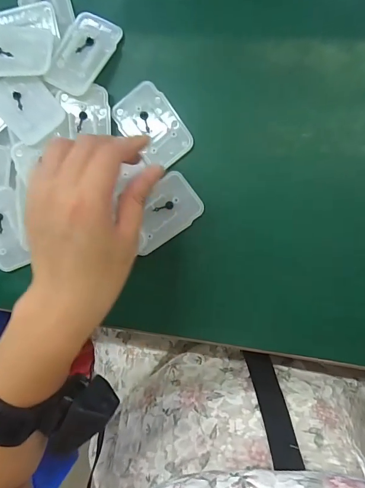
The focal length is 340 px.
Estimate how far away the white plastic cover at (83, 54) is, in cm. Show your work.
Endpoints: (103, 19), (61, 90)
Physical size: about 6.8 cm
Size in pixels = sqrt((103 - 61)^2 + (90 - 19)^2) = 82 px
Depth = focal length * physical size / size in pixels = 340 * 6.8 / 82 = 28.2 cm
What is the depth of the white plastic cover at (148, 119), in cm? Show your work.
Endpoints: (126, 94), (179, 159)
Physical size: about 6.9 cm
Size in pixels = sqrt((179 - 126)^2 + (159 - 94)^2) = 84 px
Depth = focal length * physical size / size in pixels = 340 * 6.9 / 84 = 27.9 cm
